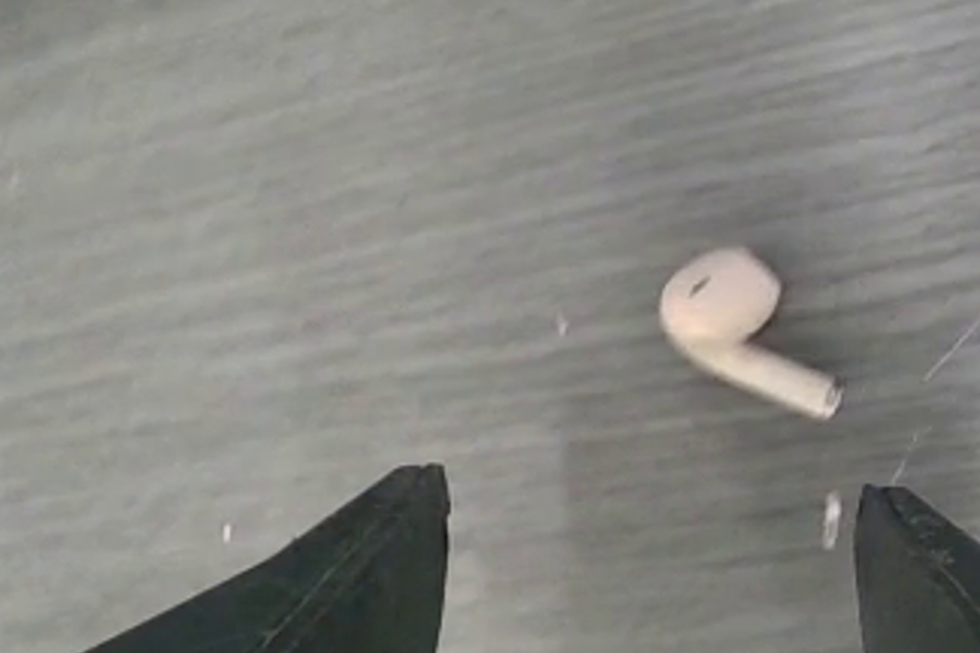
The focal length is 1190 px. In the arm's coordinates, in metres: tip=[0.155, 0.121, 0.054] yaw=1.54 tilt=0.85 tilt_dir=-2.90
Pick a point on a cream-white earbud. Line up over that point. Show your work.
Cream-white earbud: at (721, 297)
Where the gripper would land: (732, 474)
Offset right in the picture ≈ 0.000 m
Offset up in the picture ≈ 0.029 m
Picture right, in the arm's axes = (cos(yaw), sin(yaw)) = (cos(1.54), sin(1.54)) = (0.031, 1.000)
Picture up, in the arm's axes = (-sin(yaw), cos(yaw)) = (-1.000, 0.031)
Move = offset right × picture right + offset up × picture up = 0.000 × (0.031, 1.000) + 0.029 × (-1.000, 0.031) = (-0.029, 0.001) m
Goal = tip + move = (0.155, 0.121) + (-0.029, 0.001) = (0.126, 0.122) m
Distance to move = √((-0.029)² + 0.001²) = 0.029 m
Lined up before the move (within 0.02 m)? 0.029 ≥ 0.02, so no
